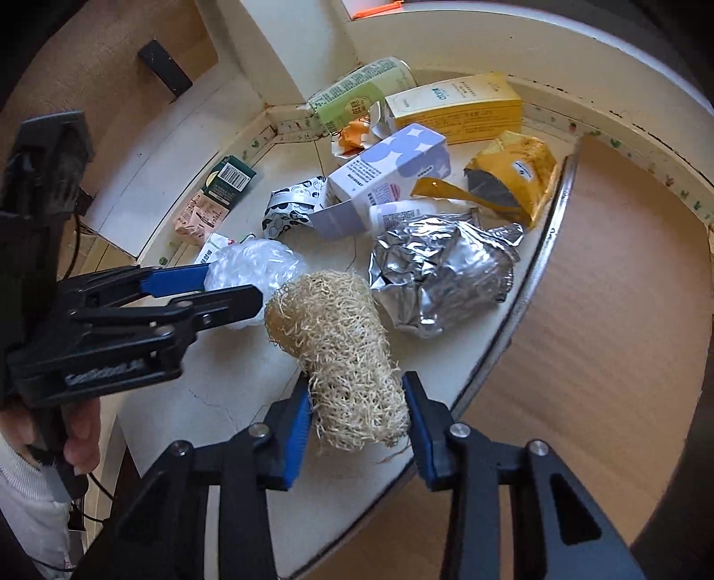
Give the depth of the spot at pixel (569, 327) relative to the camera. I need it in centimeters. Number only.
12.0

quick check: the spot at pixel (129, 217) or the spot at pixel (271, 502) closer to cam?
spot at pixel (271, 502)

Estimate the camera's range to the spot at pixel (299, 442). I need it in centimeters. Number only.
8.0

How much deeper does the spot at pixel (179, 156) sit in the image than the spot at pixel (503, 314), in centimeters? Number only.
9.7

